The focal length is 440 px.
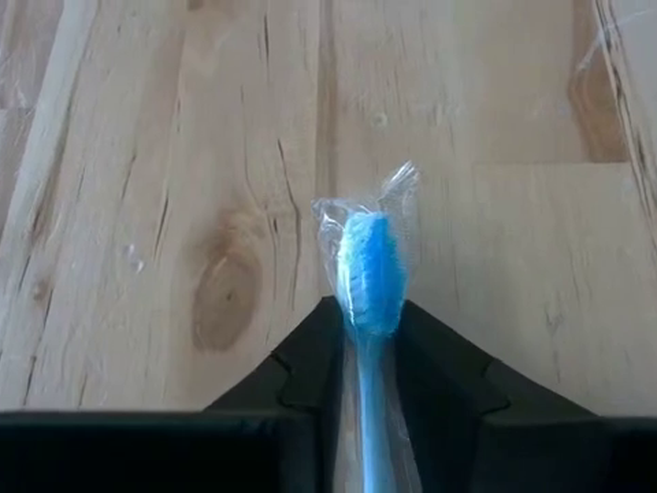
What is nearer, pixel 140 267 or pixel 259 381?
pixel 259 381

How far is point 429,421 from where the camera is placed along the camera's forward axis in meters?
0.075

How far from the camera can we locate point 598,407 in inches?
4.04

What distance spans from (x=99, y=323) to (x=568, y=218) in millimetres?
126

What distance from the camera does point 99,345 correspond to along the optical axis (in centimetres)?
11.1

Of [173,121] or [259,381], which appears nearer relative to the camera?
[259,381]

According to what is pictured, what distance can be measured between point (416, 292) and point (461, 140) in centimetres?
4.8

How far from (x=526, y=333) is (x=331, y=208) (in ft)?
0.192

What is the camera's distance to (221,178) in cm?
12.6

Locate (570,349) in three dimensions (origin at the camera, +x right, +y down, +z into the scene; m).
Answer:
(0.059, 0.025, 0.107)

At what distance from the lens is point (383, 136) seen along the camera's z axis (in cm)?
12.9

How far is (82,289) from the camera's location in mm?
116

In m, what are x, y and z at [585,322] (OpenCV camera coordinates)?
(0.063, 0.019, 0.109)

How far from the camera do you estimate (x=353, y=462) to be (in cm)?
9.9

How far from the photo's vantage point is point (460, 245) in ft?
0.384

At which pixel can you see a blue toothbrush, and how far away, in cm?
[366,280], 10.1 cm

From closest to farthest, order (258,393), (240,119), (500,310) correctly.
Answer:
(258,393)
(500,310)
(240,119)
